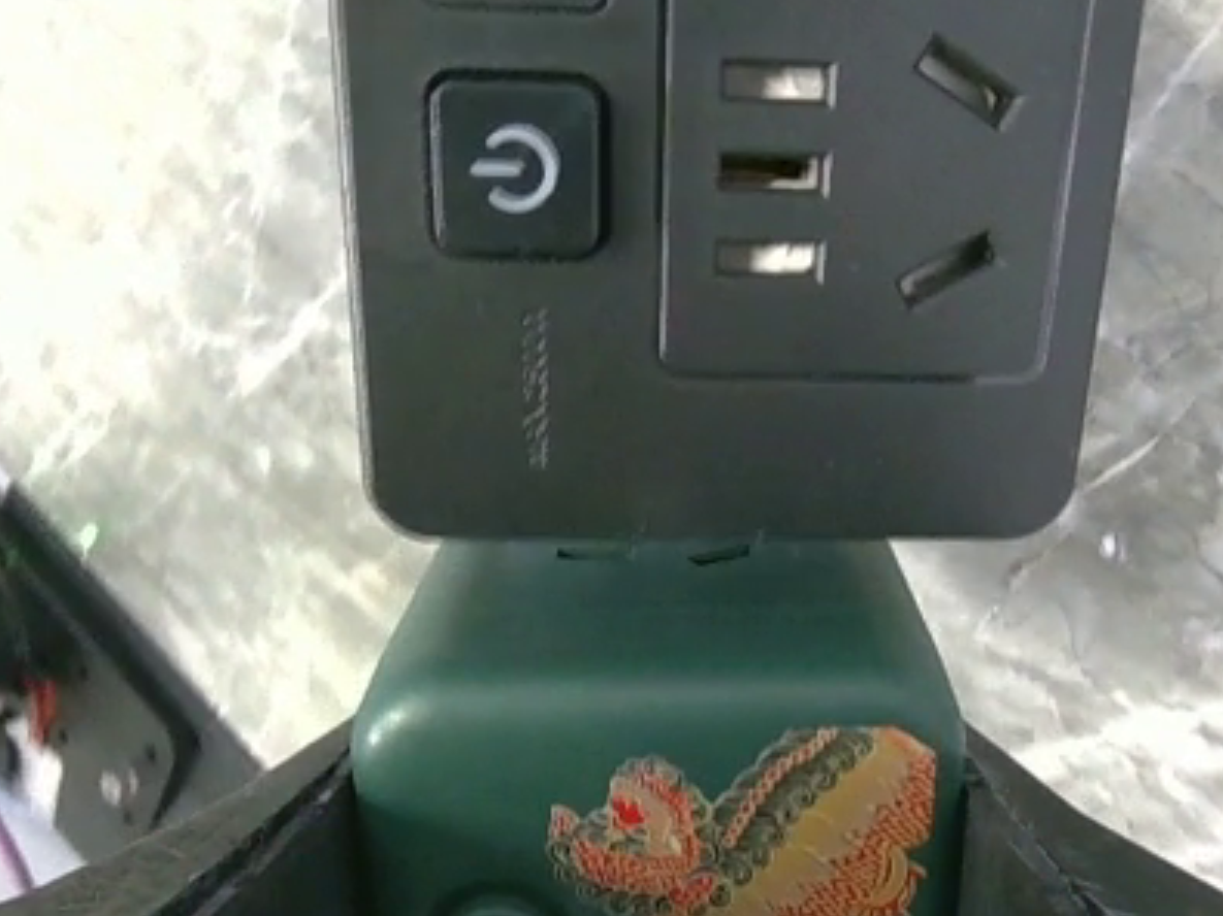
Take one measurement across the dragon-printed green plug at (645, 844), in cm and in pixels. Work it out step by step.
True size ≈ 5.3 cm
Edge pixels: (366, 844), (955, 844)
Size in the image = 955 − 366 = 589 px
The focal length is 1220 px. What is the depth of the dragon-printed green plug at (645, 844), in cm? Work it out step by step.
Depth = focal length × true size ÷ size in the image = 1220 × 5.3 ÷ 589 = 11.0 cm
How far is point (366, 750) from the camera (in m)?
0.108
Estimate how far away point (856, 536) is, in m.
0.102
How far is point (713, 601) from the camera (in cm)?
11.8
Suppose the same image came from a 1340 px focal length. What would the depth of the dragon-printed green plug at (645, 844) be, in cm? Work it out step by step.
Depth = focal length × true size ÷ size in the image = 1340 × 5.3 ÷ 589 = 12.1 cm
